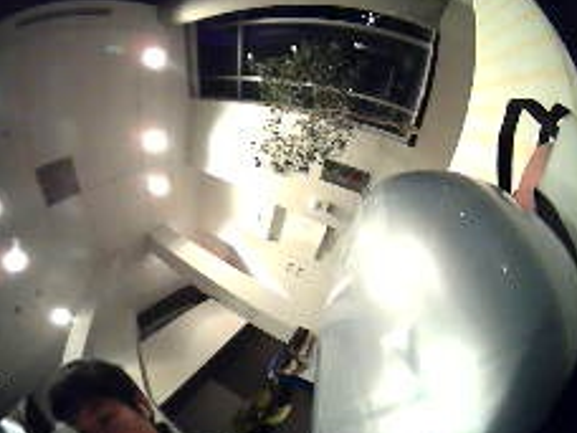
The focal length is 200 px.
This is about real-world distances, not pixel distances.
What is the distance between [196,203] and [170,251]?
5.174ft

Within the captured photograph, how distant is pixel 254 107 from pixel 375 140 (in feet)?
6.334

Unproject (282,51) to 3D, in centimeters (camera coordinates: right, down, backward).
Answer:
(-5.1, -255.8, -245.9)

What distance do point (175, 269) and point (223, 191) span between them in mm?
1939

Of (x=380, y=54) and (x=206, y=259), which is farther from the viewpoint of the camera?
(x=206, y=259)

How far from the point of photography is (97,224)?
2.387 m

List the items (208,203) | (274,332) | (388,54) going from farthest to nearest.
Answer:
(208,203) → (274,332) → (388,54)

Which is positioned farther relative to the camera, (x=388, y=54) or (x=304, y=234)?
(x=304, y=234)

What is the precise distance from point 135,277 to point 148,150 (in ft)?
9.095

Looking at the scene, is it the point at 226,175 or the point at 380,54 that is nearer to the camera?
the point at 380,54

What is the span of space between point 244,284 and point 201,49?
4382 millimetres

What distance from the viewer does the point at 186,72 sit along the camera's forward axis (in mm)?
2794

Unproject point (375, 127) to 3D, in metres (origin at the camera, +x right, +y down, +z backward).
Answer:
(1.209, -1.205, -2.430)

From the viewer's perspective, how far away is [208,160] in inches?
144.18

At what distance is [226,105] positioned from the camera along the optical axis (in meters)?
3.035

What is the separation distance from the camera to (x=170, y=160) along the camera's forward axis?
340.7 centimetres

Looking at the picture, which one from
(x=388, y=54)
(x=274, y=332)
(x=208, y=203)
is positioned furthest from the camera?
(x=208, y=203)

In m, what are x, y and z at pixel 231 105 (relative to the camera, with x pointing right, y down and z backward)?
(-0.956, -1.936, -3.005)

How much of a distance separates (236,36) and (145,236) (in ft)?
13.888

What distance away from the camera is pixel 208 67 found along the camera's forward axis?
290.7 centimetres

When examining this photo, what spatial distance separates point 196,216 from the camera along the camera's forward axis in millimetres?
4687

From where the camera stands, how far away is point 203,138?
349.6 cm

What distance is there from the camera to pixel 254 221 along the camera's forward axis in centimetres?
404.4
